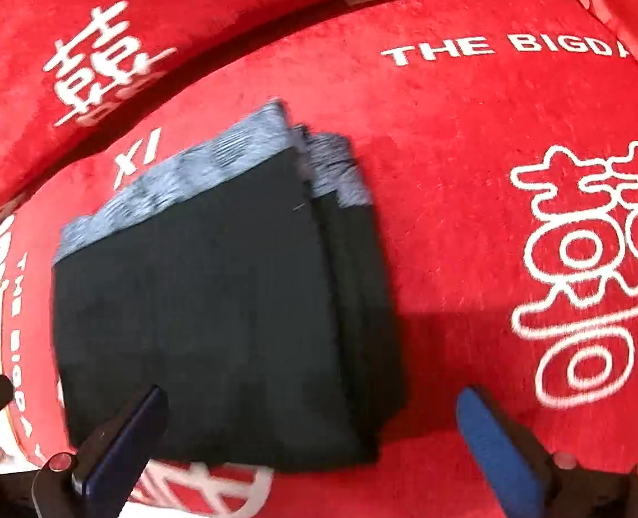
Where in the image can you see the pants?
[220, 311]

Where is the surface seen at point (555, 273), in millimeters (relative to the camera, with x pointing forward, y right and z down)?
(173, 144, 6)

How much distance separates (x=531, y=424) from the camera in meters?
0.163

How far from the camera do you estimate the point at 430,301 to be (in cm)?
19.6

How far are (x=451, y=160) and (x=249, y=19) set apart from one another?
24.1 centimetres

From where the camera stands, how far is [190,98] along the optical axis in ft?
1.100

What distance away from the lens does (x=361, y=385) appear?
0.466 ft

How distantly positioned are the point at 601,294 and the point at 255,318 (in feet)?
0.674

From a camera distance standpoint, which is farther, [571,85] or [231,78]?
[231,78]

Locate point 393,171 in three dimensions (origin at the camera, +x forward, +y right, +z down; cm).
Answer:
(22.4, 5.0, -5.9)

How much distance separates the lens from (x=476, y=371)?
0.180m

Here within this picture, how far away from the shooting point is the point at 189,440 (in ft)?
0.538

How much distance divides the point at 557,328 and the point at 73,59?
0.518 meters

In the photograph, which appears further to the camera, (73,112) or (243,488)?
(73,112)

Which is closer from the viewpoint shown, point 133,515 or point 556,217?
point 556,217

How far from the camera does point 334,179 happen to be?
17.9cm

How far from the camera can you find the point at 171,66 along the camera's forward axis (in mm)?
312

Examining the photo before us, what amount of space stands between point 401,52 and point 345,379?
0.859 ft
